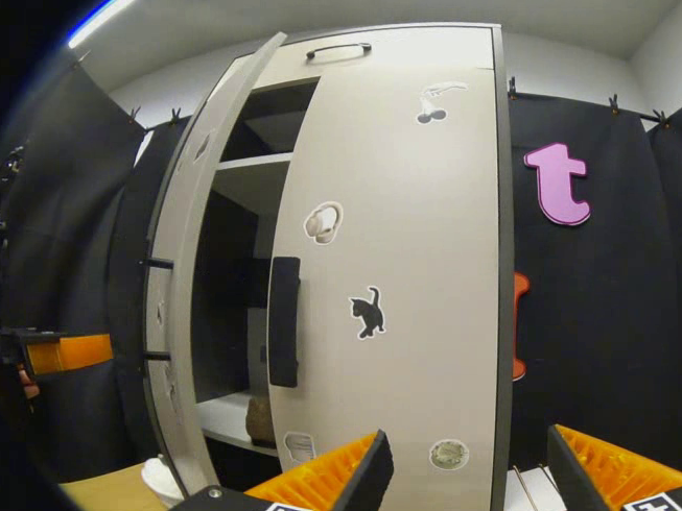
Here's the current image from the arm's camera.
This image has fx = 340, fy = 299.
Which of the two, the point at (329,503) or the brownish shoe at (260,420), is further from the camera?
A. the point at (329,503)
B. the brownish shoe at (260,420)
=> B. the brownish shoe at (260,420)
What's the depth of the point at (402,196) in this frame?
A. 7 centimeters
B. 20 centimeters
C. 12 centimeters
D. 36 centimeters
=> D. 36 centimeters
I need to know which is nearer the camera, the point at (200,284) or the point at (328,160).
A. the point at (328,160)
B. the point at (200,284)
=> A. the point at (328,160)
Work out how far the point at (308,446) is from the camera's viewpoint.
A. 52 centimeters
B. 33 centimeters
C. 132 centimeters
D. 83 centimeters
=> B. 33 centimeters
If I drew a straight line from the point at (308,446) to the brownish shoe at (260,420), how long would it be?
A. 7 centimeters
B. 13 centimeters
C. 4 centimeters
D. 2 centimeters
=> A. 7 centimeters
